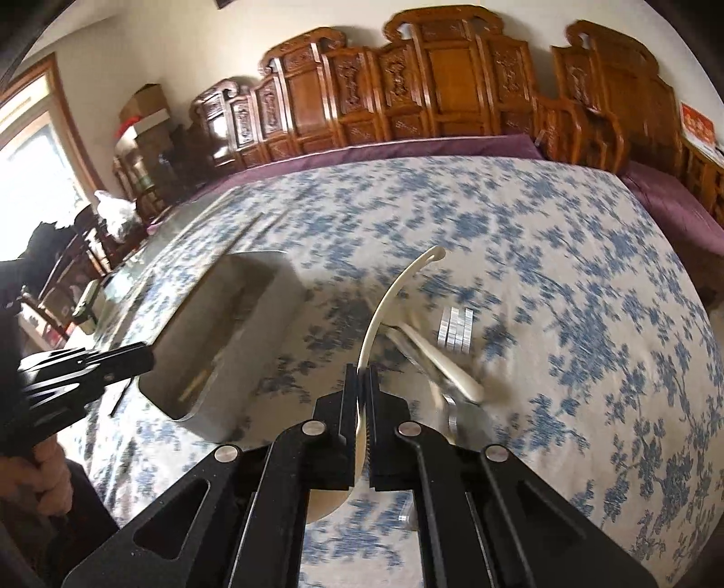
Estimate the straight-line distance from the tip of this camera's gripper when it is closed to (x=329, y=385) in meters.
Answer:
0.11

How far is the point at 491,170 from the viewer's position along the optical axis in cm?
44.1

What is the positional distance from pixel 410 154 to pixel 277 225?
0.67m

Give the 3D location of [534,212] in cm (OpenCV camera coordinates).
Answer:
(24.9, -13.3, 32.8)

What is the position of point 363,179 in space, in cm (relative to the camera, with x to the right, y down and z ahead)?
(0.6, -25.4, 52.4)

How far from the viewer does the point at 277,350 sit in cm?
27.2

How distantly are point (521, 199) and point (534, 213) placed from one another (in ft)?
0.14

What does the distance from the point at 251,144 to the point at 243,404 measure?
5.291ft

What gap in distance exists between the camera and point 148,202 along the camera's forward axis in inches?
52.57

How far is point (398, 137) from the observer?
108.1 centimetres

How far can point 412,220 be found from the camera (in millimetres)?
373

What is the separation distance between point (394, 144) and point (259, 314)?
3.379 feet

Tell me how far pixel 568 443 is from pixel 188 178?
2.14 metres

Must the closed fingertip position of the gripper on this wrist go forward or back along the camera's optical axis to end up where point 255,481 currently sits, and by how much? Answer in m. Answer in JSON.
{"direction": "back", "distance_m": 0.065}

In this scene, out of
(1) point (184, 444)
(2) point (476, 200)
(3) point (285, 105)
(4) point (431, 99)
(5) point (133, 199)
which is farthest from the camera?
(5) point (133, 199)

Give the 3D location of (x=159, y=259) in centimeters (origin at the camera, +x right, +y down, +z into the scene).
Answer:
(-51.6, -11.8, 57.2)

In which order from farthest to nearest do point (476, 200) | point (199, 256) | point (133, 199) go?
point (133, 199)
point (199, 256)
point (476, 200)

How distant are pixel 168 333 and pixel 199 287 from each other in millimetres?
70

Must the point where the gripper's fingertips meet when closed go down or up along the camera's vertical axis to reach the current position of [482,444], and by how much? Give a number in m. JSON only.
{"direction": "down", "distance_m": 0.062}

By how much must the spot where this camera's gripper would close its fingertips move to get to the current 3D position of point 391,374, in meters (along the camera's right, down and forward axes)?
(0.024, 0.021, 0.097)

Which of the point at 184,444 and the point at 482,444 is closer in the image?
the point at 482,444

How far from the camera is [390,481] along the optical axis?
6.5cm

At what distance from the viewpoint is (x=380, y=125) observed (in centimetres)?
107.0

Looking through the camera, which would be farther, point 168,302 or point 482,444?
point 168,302

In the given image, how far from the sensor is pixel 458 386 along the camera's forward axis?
19.7 cm

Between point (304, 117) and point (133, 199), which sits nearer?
point (304, 117)

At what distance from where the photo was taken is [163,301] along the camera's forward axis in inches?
16.41
